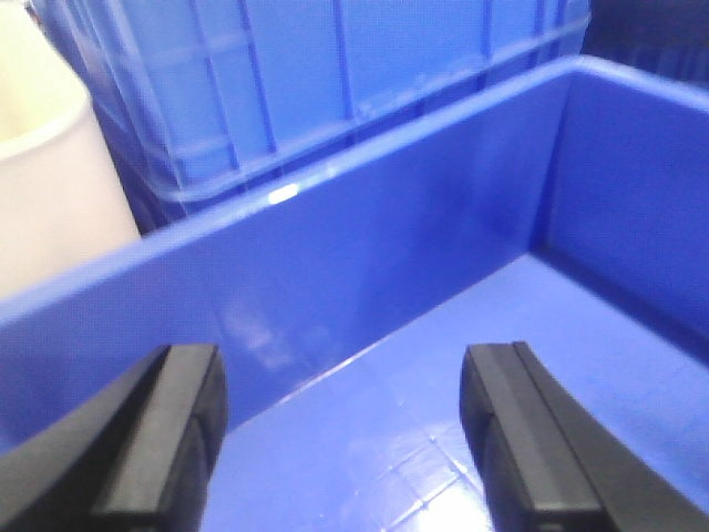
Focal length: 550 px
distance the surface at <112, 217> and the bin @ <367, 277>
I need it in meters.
0.181
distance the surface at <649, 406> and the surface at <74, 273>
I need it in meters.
0.380
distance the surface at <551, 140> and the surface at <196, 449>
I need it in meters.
0.431
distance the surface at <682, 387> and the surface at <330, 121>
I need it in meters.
0.316
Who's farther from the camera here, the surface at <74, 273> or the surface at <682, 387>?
surface at <682, 387>
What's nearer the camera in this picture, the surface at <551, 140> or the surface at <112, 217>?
surface at <112, 217>
